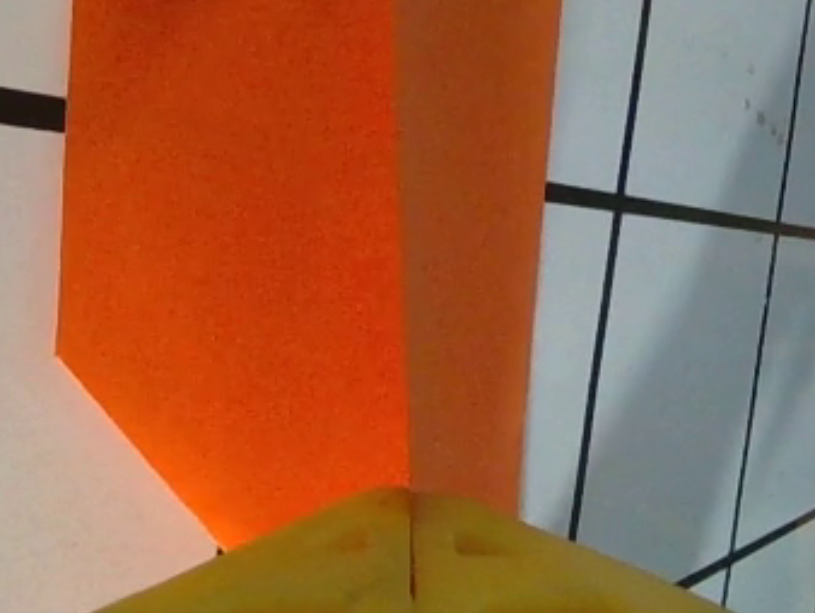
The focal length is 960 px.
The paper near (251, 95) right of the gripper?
No.

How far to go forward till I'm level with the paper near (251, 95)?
5.0 centimeters.

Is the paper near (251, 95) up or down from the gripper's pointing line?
Up.

